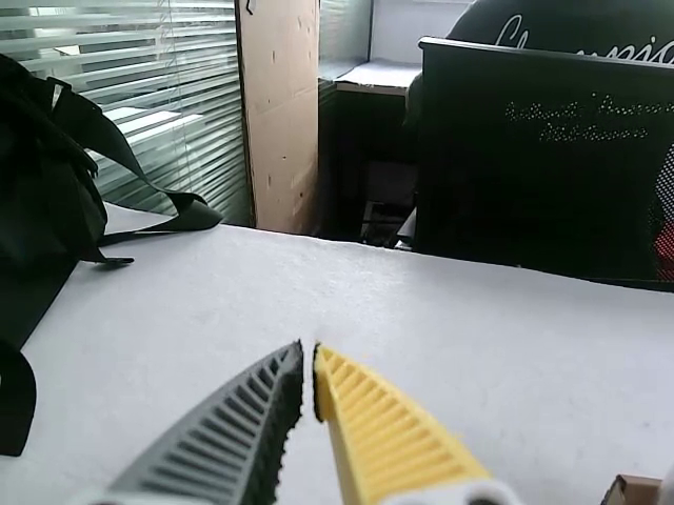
- If I'm looking through this camera, how far away is pixel column 574, row 92?
- 47.1 cm.
- If I'm looking through this camera, how far away is pixel column 185, row 51?
- 81.6 cm.
- If I'm looking through this camera, how far away is pixel column 432, row 25?
- 191.9 cm.
- If I'm looking through this camera, how far away is pixel column 83, row 184?
- 47.7 cm.
- If I'm looking through this camera, how far away is pixel column 451, row 401?
- 31.7 cm.
- If I'm looking through this camera, how far away is pixel column 526, row 431?
- 29.7 cm.
- Find the depth of pixel column 373, row 139.
- 182.3 cm.
